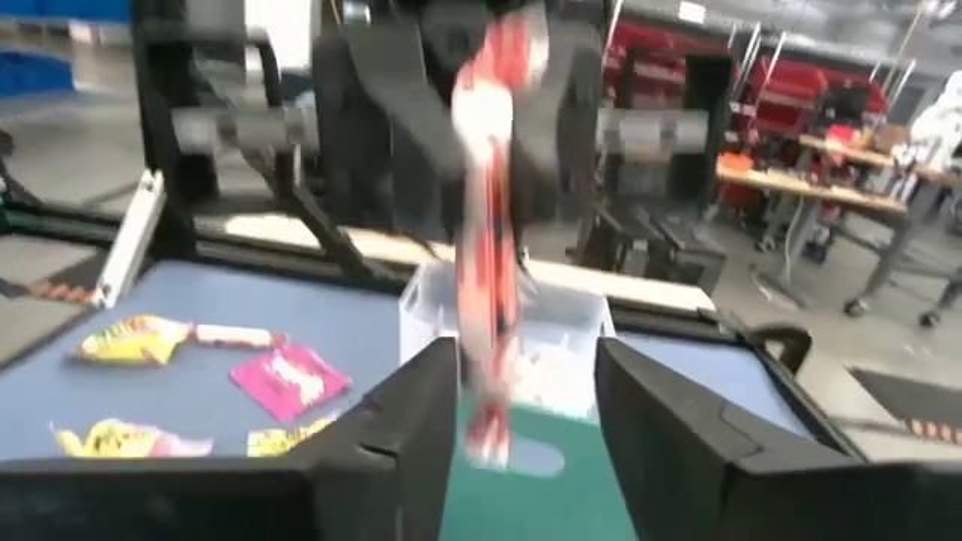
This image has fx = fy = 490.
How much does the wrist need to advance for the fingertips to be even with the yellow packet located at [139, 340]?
~26.6 centimetres
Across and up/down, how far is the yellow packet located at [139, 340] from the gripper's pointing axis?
30.3 centimetres left, 14.2 centimetres down
